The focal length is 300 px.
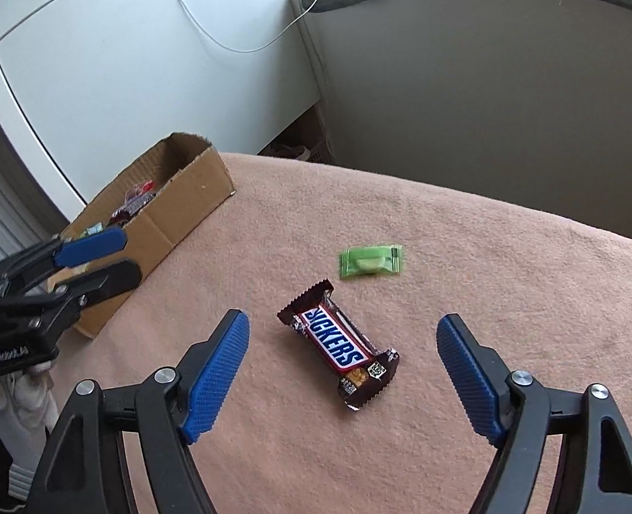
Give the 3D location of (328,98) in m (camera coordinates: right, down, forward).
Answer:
(0.028, -0.427, 0.732)

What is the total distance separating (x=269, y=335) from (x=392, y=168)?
28.02 inches

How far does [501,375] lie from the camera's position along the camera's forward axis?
0.067 m

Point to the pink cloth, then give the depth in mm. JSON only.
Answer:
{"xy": [509, 270], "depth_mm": 174}

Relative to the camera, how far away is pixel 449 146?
0.630 metres

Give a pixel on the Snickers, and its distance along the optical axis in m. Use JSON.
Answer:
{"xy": [341, 345], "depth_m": 0.168}

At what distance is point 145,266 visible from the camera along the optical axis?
0.282 meters

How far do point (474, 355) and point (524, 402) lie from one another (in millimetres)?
24

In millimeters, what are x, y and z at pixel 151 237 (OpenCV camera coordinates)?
(-169, -17, 274)

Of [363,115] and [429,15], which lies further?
[363,115]

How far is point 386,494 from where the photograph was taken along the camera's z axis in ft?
0.397

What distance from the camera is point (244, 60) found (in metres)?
0.521

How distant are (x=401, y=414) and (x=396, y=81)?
2.162ft

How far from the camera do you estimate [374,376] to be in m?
0.158

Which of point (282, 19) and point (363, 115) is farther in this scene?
point (363, 115)

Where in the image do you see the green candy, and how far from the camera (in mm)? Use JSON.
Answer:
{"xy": [371, 261], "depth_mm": 212}

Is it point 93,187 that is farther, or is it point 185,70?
point 185,70

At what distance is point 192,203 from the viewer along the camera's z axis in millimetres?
295

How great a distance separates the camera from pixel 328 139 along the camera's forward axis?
84.5 cm

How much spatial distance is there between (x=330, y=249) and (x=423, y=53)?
51.8 centimetres
